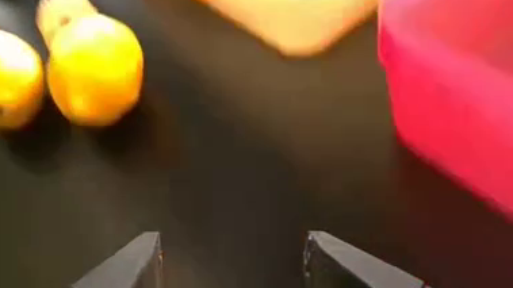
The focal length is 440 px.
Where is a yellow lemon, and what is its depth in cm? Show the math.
Position in the image: (96, 52)
Edges: (95, 14), (95, 126)
Apparent span = 126 - 14 = 112 px
Real span ≈ 6.3 cm
Depth = focal length × real span / apparent span = 440 × 6.3 / 112 = 24.8 cm
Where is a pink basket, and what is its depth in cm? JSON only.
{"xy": [502, 19], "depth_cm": 20.3}
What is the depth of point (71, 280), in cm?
20.3
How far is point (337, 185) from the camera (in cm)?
19.0
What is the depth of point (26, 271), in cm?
21.3
